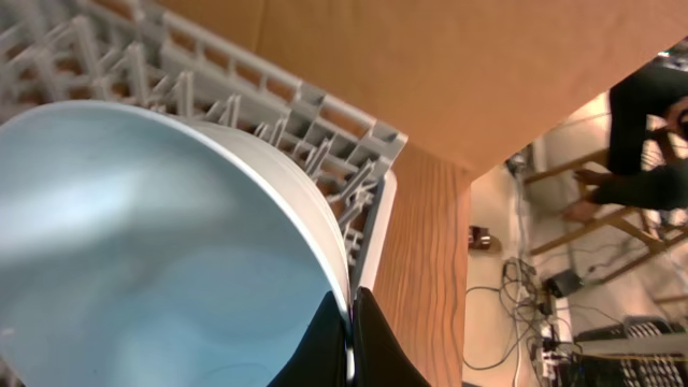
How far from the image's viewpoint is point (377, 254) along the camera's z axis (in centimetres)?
37.2

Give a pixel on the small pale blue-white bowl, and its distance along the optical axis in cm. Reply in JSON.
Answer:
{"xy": [141, 247], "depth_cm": 13.5}

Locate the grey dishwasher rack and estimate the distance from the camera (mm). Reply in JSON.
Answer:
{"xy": [215, 74], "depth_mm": 349}

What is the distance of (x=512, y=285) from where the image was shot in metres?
1.390

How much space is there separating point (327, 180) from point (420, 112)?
0.610ft

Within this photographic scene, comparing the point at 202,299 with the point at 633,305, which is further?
the point at 633,305

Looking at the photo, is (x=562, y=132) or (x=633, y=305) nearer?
(x=633, y=305)

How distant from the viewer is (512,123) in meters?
0.477

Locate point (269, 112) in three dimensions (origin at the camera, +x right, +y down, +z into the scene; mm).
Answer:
(-76, -85, 373)

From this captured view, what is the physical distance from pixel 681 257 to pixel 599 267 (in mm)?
585

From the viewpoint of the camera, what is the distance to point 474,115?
48.0 centimetres

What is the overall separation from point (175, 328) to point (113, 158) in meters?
0.072

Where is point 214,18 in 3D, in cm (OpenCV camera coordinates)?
(-16.5, -22.6, 45.2)

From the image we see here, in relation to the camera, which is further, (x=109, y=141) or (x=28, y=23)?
(x=28, y=23)

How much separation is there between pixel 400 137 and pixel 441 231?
16.8 cm

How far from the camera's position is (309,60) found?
1.547 feet

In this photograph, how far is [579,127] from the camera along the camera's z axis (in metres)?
2.045

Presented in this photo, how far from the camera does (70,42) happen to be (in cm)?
37.4

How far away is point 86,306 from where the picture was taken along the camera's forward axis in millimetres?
127
